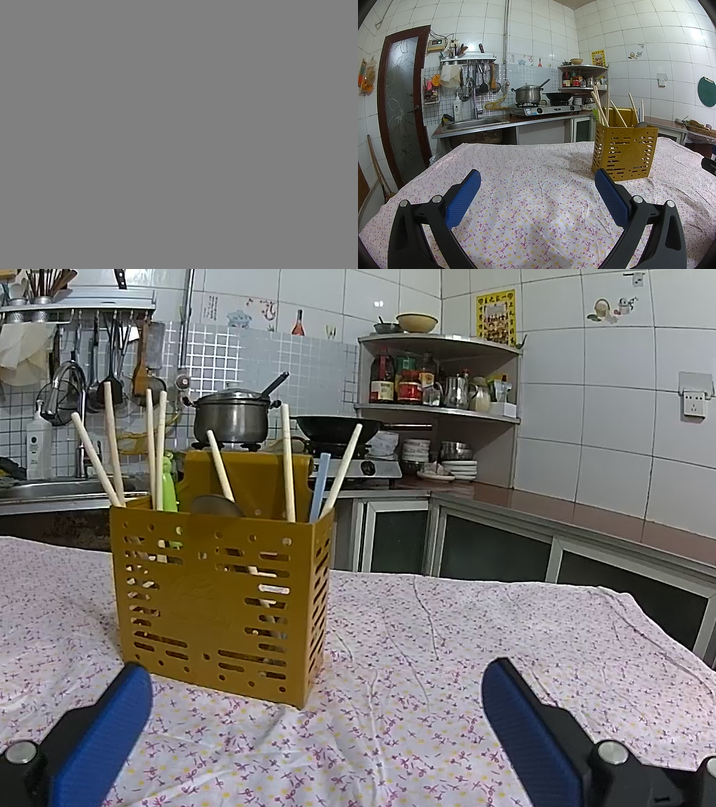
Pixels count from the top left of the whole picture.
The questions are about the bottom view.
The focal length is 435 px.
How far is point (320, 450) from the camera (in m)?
1.512
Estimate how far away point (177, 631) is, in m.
0.295
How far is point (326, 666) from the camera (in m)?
0.342
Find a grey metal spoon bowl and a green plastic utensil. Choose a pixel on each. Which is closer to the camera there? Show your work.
Grey metal spoon bowl: pixel (215, 505), depth ~ 26.6 cm
Green plastic utensil: pixel (169, 489), depth ~ 34.4 cm
Compare the depths: 26.6 < 34.4
Closer to the camera: grey metal spoon bowl
